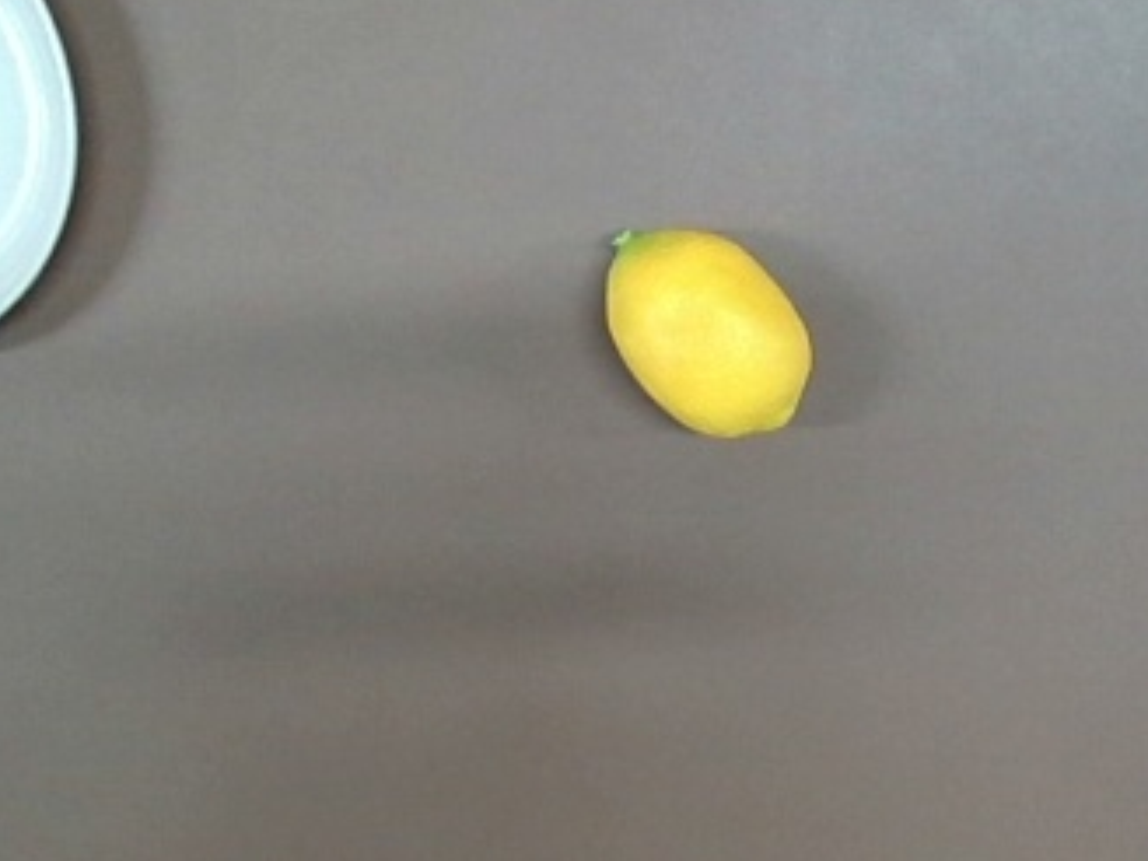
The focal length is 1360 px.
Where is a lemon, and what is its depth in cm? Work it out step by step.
Location: (715, 341)
Edges: (708, 236), (708, 432)
Span in pixels = 432 − 236 = 196 px
Real span ≈ 7.1 cm
Distance from the camera = focal length × real span ÷ span in pixels = 1360 × 7.1 ÷ 196 = 49.3 cm
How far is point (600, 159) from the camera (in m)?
0.525
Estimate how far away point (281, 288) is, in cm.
54.9
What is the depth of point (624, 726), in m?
0.596
